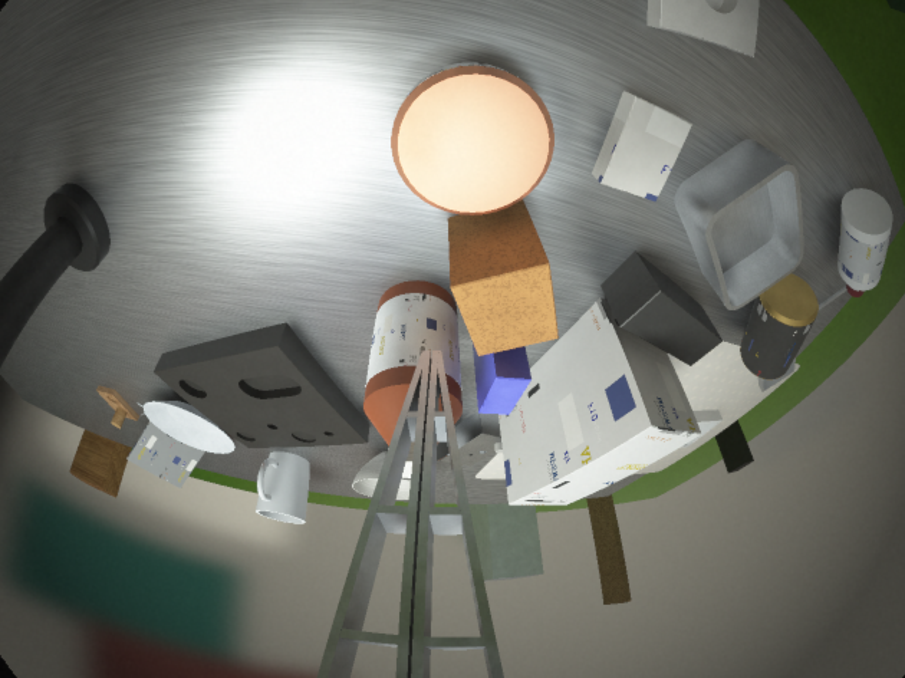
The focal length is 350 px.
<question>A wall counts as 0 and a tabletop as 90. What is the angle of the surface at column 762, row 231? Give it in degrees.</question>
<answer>About 90 degrees</answer>
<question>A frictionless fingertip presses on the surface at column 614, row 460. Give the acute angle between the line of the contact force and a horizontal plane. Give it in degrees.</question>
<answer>About 89 degrees</answer>
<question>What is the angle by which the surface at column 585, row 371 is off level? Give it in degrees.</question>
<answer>About 90 degrees</answer>
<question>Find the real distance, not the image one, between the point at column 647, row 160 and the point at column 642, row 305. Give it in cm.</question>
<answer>About 10.3 centimeters</answer>
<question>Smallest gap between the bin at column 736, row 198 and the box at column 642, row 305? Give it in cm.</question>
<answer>About 2.4 centimeters</answer>
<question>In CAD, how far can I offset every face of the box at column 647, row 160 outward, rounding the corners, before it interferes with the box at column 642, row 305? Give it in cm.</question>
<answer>About 5.3 centimeters</answer>
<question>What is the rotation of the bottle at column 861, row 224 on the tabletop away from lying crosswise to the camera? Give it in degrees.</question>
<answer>About 44 degrees</answer>
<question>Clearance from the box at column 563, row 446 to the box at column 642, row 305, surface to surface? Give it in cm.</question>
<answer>About 0.5 centimeters</answer>
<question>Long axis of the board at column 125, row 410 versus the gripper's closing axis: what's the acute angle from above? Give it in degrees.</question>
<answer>About 79 degrees</answer>
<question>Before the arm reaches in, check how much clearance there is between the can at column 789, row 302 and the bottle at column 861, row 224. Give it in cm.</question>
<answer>About 7.0 centimeters</answer>
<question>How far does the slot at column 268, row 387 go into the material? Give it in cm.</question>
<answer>About 1.1 centimeters</answer>
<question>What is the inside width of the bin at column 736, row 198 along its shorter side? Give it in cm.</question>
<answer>About 8.5 centimeters</answer>
